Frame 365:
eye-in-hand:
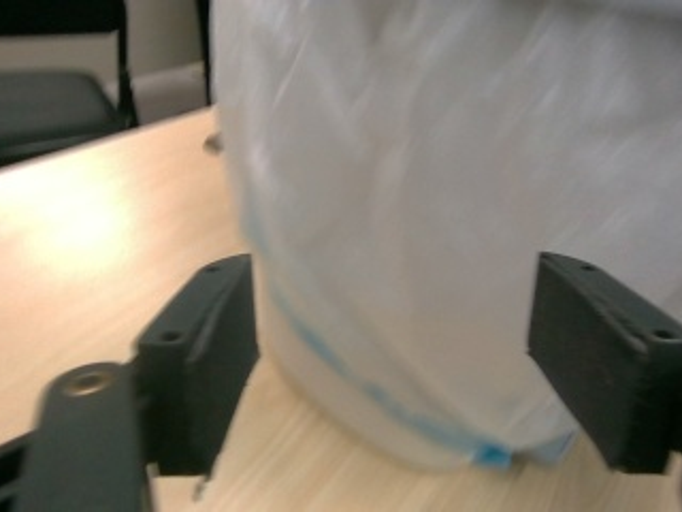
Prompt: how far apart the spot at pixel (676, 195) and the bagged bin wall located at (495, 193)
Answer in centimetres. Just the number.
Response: 4.8

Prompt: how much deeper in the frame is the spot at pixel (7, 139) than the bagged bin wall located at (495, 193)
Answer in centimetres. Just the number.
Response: 77.0

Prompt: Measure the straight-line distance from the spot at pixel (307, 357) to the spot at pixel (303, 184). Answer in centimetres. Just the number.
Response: 14.4

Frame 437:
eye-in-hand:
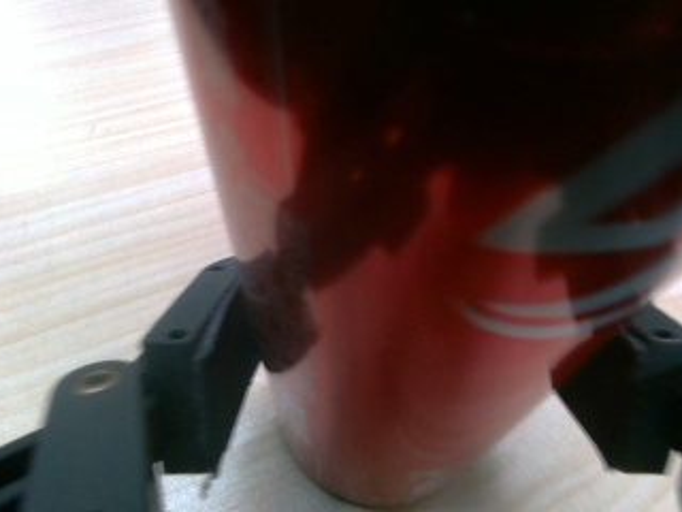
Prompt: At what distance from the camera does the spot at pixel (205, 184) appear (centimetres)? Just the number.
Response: 17.7

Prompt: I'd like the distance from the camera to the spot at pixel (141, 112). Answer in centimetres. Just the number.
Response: 20.3

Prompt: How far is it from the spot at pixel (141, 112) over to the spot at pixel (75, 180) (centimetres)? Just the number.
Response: 4.5

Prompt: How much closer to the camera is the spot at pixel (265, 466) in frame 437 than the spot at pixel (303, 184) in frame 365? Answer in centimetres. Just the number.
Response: 4.2

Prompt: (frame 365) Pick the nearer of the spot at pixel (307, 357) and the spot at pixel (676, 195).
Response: spot at pixel (676, 195)

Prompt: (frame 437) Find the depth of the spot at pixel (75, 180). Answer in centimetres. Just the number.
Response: 17.7

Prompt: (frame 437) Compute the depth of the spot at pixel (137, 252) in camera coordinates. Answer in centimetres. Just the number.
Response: 15.7

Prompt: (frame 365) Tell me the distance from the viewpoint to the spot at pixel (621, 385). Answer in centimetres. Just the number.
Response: 7.0

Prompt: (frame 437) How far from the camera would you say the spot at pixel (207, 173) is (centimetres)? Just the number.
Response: 18.0

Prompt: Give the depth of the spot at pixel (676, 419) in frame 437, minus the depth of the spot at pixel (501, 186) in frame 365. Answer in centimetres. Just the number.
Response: -6.5

